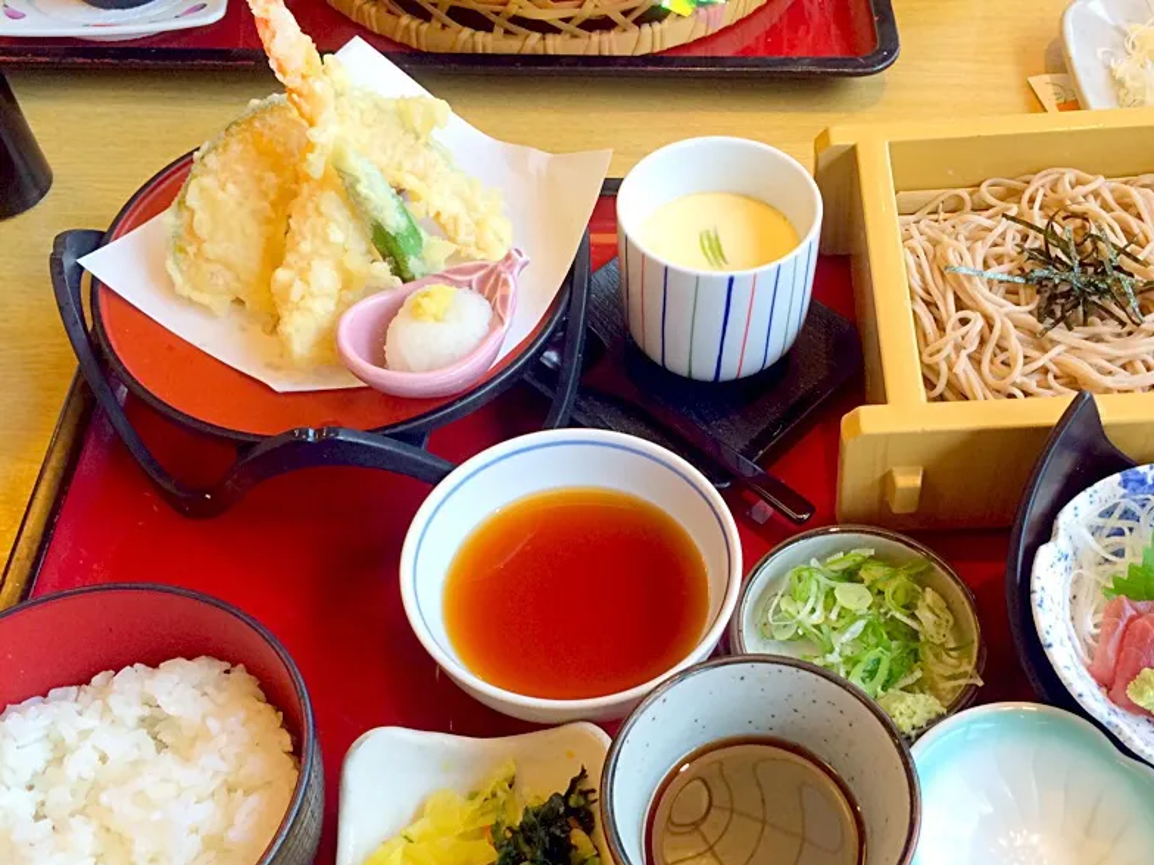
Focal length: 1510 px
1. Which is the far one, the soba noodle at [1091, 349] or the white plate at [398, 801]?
the soba noodle
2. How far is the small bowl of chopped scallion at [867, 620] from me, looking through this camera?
about 518 mm
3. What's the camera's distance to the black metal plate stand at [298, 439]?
about 504 mm
